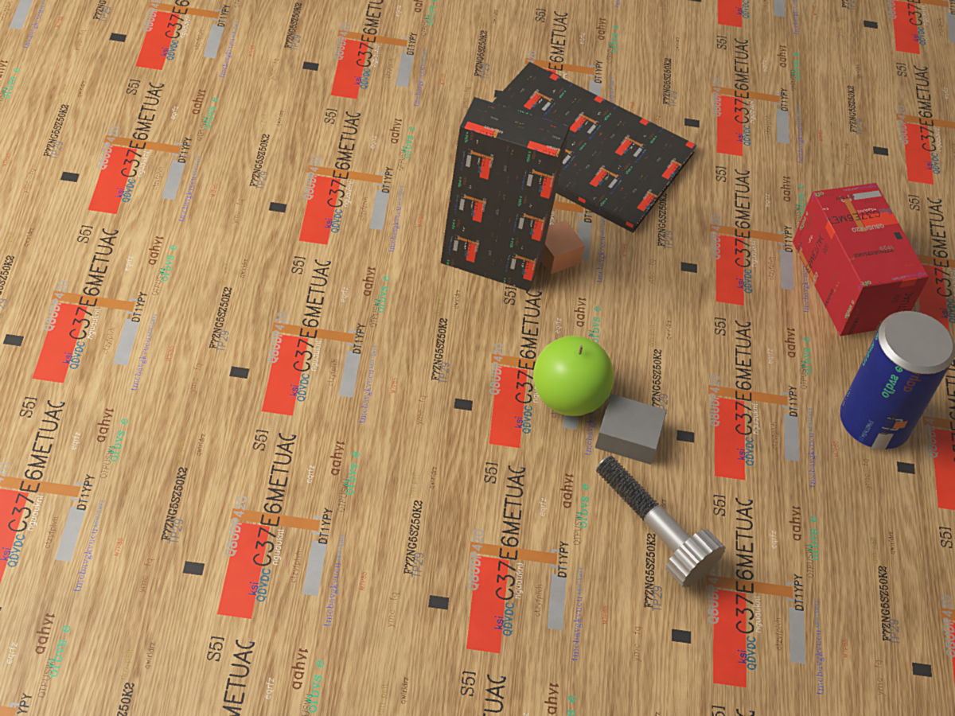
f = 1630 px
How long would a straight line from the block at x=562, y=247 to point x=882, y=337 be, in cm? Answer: ~31 centimetres
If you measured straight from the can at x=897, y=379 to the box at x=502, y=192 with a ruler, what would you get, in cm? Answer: ~37 centimetres
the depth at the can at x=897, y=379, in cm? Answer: ~136 centimetres
